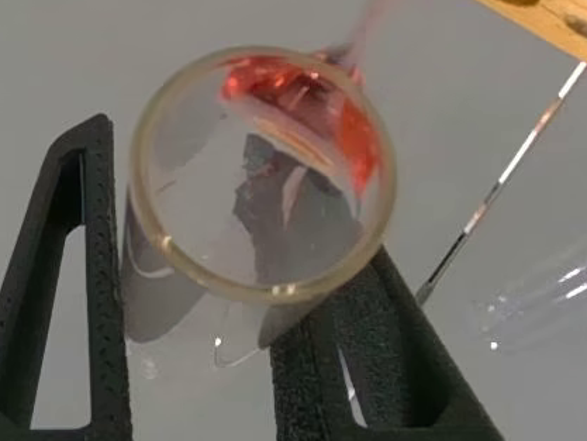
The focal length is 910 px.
> Not the pixel distance, the real one: how far is the spot at pixel 111,38 from the spot at pixel 480,175?
approximately 18.2 cm
> How far does the camera sit from the spot at pixel 131,23?
approximately 43.2 cm
> What depth would a depth sensor at the camera report for the spot at pixel 111,38?
approximately 43.3 cm
> From the camera, how far is the spot at pixel 76,82?
approximately 43.3 cm
> Compute the depth of the spot at pixel 465,288 in camera coordinates.
approximately 42.4 cm
> Let me check the distance from the spot at pixel 76,82 to the spot at pixel 465,288.
approximately 20.3 cm
> What depth does the camera see the spot at pixel 480,175 at?
approximately 42.5 cm
